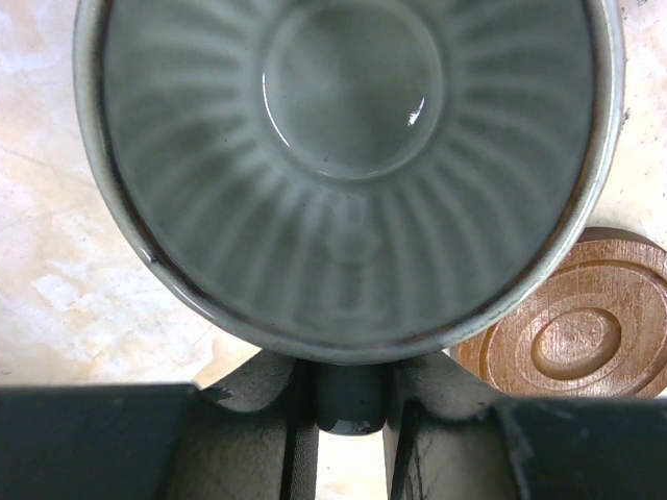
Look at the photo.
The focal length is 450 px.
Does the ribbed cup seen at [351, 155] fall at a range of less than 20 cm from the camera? yep
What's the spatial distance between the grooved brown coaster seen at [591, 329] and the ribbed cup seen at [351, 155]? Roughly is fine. 14 cm
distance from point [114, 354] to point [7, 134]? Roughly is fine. 10 cm
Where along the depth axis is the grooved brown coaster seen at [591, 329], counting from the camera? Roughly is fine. 19 cm
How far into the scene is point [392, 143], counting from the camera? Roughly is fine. 12 cm
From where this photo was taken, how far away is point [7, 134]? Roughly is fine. 16 cm
